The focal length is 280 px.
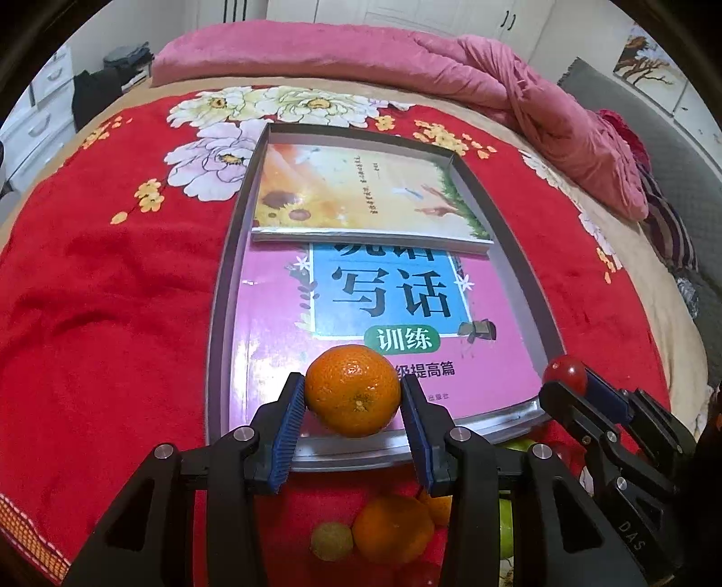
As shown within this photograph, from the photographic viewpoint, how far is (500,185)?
12.00 inches

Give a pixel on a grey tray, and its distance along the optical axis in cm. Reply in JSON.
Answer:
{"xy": [221, 289], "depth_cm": 13.8}

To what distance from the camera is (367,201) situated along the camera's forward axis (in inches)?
8.79

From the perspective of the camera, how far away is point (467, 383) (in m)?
0.17

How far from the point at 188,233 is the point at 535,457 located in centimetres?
23.2

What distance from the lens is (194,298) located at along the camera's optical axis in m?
0.16

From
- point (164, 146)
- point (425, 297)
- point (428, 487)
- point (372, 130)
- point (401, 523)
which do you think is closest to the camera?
point (428, 487)

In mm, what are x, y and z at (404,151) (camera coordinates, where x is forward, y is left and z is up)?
(282, -56, 182)

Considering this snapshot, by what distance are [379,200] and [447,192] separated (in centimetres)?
9.2

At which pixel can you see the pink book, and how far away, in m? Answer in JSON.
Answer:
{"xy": [271, 325], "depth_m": 0.161}

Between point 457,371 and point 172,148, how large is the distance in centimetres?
35.2

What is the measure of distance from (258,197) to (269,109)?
0.21 m

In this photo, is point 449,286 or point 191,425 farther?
point 449,286

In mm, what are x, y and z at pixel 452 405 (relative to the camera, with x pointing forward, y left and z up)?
(158, -60, -59)

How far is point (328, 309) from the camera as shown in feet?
0.57

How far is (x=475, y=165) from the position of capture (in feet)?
1.04

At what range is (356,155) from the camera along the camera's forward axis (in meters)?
0.26

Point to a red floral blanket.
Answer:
(113, 294)

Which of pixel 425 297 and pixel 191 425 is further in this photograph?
pixel 425 297

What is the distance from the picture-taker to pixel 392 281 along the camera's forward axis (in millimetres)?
195
